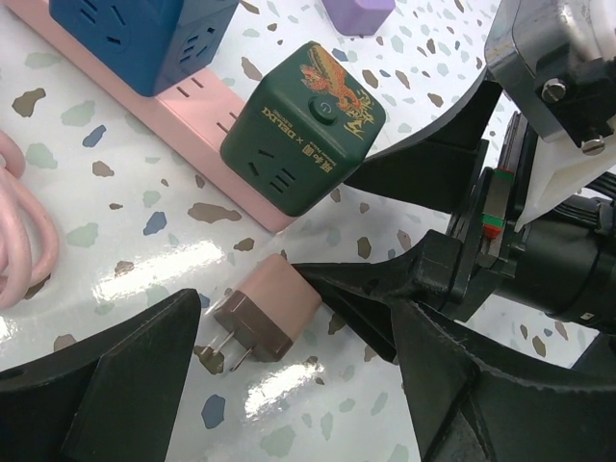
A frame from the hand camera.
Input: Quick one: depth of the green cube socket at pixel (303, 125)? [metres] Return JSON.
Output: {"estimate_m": 0.161}
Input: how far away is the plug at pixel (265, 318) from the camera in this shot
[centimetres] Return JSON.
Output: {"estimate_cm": 19.0}
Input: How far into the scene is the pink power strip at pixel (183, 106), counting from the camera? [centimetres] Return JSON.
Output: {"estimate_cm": 19.9}
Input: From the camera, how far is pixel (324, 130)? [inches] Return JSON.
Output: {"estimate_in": 6.4}
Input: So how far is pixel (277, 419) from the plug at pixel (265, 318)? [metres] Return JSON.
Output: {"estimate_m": 0.061}
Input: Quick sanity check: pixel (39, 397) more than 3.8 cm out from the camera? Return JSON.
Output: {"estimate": true}
